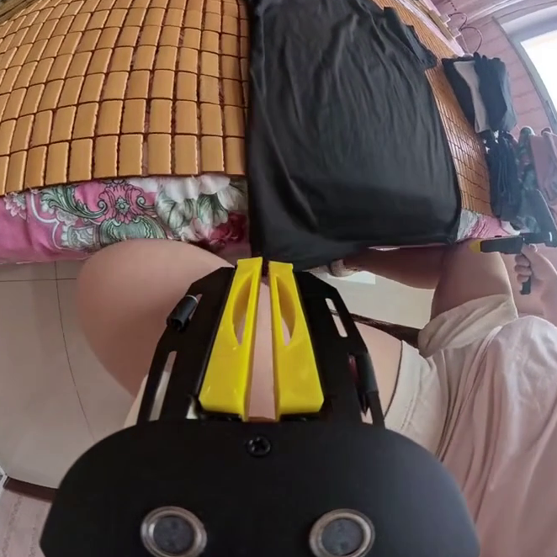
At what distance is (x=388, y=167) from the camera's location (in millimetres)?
298

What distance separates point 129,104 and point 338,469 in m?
0.27

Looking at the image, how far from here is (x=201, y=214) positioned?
0.688ft

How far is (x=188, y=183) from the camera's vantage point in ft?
0.63

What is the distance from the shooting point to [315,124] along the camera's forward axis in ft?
0.77

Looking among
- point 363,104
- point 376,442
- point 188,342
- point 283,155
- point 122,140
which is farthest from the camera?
point 363,104

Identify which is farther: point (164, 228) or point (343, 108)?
point (343, 108)

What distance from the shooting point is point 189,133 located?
18.1 cm

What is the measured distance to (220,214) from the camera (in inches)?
8.59

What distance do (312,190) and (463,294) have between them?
41.5 cm

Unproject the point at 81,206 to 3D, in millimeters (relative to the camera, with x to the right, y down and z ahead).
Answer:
(-173, -60, 157)

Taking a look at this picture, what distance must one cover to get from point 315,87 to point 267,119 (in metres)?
0.10

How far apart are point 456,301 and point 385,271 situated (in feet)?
1.04

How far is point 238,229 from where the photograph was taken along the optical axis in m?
0.23

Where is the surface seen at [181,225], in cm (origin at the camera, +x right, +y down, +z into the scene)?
(-9.1, -4.8, 20.6)

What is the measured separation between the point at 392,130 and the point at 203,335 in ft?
1.32

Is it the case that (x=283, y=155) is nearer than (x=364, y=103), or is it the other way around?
(x=283, y=155)

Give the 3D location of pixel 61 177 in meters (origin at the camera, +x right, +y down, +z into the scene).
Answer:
(-0.181, -0.081, 0.135)

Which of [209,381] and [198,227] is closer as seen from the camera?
[209,381]

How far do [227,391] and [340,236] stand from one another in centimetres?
26.4

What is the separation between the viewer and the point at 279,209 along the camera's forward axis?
0.23 metres

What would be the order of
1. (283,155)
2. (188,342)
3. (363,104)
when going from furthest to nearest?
(363,104) → (283,155) → (188,342)

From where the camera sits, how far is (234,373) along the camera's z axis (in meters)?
0.07
